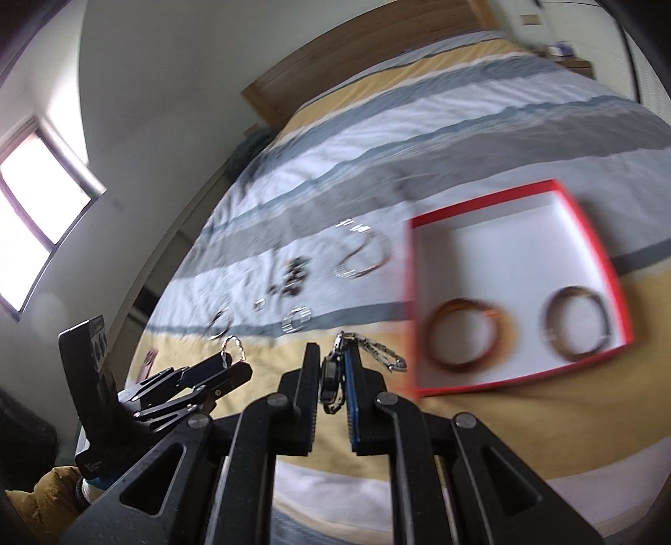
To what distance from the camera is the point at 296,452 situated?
0.065 meters

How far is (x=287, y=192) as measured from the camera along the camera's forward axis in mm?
719

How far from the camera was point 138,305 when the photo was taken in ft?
3.879

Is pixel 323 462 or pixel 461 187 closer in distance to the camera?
pixel 323 462

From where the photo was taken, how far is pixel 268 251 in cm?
54.7

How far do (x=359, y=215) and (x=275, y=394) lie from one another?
1.264 ft

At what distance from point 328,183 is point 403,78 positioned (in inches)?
35.60

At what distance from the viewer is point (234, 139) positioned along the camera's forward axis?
185.8cm

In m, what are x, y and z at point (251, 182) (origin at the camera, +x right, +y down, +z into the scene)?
(-0.382, -0.473, 1.116)

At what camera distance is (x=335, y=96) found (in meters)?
1.154

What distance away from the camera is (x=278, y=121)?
65.77 inches

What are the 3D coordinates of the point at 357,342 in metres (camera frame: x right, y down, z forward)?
(0.012, 0.029, 0.119)

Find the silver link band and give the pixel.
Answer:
(378, 350)

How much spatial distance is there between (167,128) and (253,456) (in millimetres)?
2147

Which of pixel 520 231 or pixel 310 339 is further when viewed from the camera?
pixel 310 339

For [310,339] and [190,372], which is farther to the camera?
[310,339]

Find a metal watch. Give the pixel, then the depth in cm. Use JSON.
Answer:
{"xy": [334, 377], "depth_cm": 10.4}

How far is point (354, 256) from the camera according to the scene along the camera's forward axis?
37.5 cm

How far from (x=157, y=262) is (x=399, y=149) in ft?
4.898
